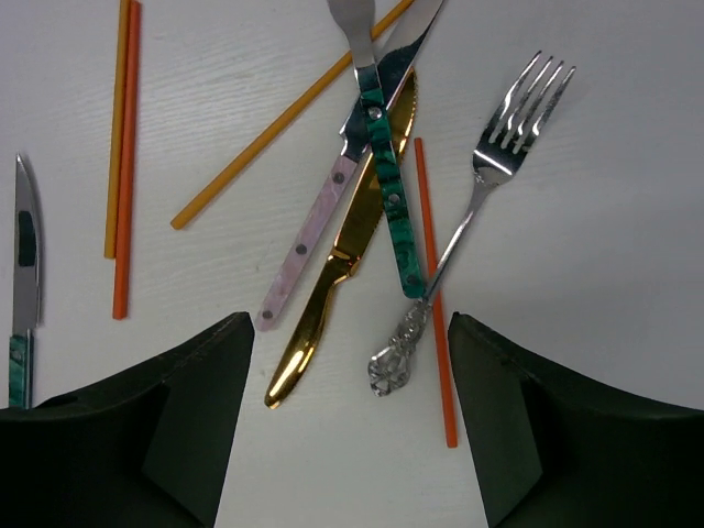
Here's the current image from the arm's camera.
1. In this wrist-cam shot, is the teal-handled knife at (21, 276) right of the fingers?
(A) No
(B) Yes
A
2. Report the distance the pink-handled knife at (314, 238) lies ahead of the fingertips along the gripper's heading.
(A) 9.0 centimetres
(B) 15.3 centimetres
A
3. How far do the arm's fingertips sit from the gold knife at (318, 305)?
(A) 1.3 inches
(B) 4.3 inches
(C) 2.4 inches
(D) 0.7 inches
B
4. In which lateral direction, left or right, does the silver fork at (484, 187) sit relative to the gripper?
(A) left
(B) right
B
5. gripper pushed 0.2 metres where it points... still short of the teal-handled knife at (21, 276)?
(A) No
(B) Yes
A
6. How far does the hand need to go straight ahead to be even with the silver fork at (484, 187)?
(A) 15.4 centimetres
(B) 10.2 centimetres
B
